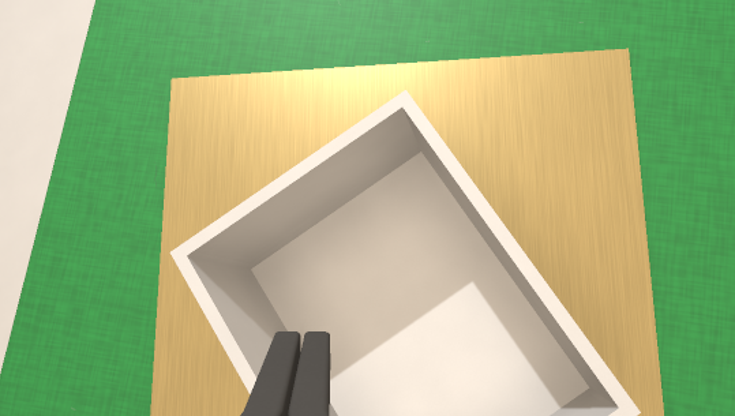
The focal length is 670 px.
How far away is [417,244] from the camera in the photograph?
0.389 meters

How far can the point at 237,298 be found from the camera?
35.0cm

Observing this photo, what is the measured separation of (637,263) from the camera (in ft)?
1.207

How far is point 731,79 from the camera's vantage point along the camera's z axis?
37.6 cm

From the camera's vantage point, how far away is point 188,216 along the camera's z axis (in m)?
0.420

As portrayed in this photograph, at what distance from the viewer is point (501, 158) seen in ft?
1.283

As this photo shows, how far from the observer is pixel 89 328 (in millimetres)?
422

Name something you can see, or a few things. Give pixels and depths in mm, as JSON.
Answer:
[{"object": "bin", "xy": [408, 317], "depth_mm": 383}]

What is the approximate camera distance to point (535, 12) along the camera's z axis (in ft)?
1.324
